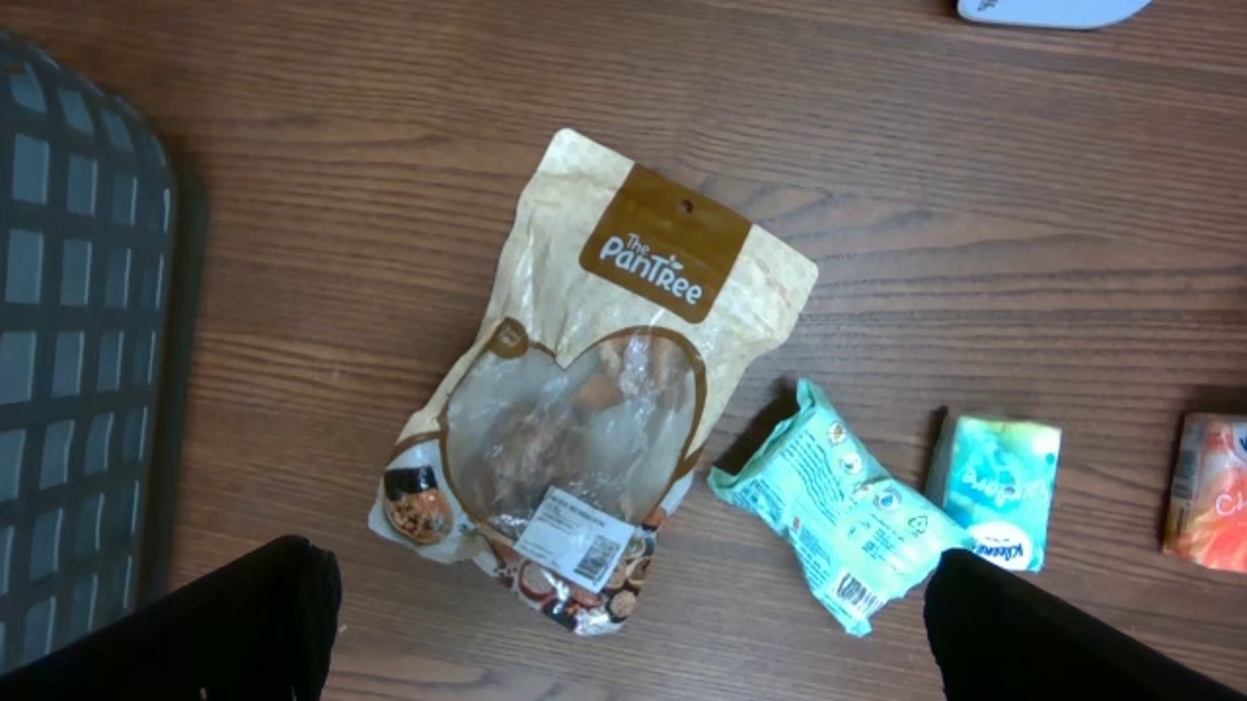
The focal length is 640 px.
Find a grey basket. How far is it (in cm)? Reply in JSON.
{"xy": [88, 195], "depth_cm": 25.0}
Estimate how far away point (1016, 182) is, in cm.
33.1
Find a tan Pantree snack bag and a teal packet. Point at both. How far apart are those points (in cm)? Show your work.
Tan Pantree snack bag: pixel (651, 291), depth ≈ 30.5 cm
Teal packet: pixel (868, 534), depth ≈ 31.0 cm
Gap in the image plane ≈ 16.0 cm
Depth gap = 31.0 − 30.5 = 0.5 cm
Straight-line distance = √(gap in the image plane² + depth gap²) = √(16.0² + 0.5²) = 16.0 cm
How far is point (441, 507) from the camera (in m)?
0.308
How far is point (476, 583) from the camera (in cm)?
34.5
